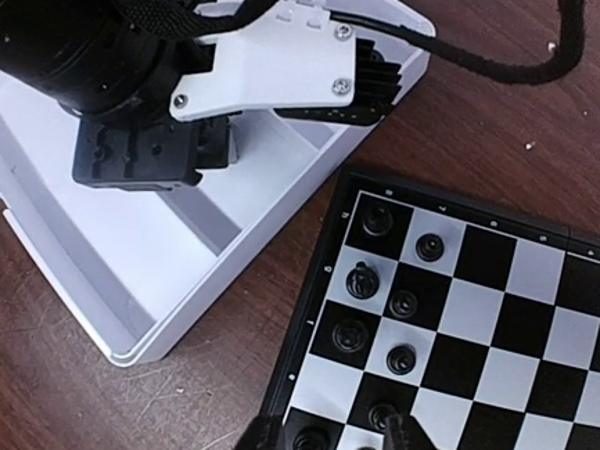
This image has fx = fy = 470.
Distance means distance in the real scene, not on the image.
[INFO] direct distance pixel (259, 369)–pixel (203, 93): 16.4 cm
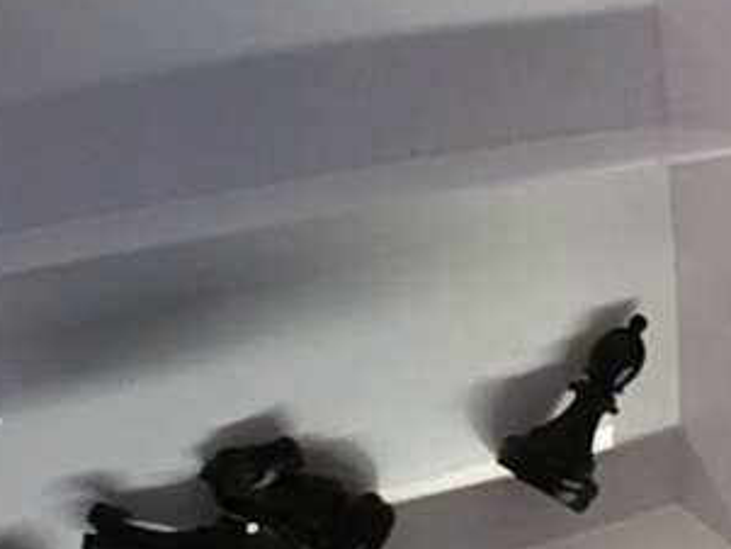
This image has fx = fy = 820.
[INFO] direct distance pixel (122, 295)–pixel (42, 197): 2.1 cm
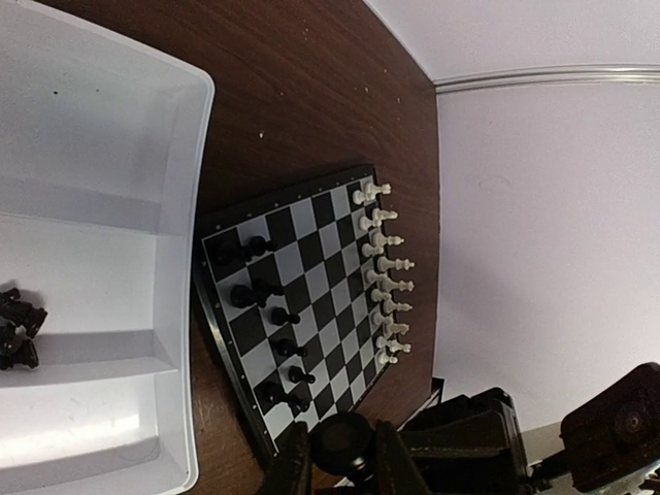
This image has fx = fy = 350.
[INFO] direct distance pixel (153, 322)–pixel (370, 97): 40.3 cm
